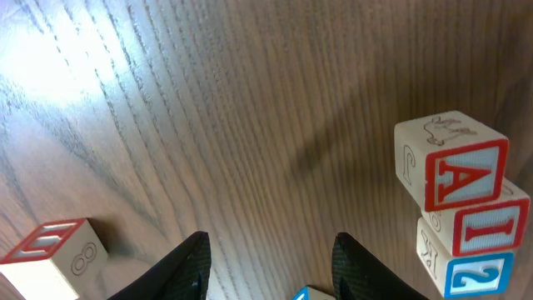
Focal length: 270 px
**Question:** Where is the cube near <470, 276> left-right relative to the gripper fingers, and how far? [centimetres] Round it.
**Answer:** right: 10

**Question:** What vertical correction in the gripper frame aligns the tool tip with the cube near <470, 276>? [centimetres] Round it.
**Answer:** down: 4

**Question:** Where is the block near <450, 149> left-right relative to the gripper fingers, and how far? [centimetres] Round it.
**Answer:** right: 7

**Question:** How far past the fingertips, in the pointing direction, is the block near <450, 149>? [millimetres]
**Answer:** 18

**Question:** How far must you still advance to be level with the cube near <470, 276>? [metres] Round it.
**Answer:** 0.02

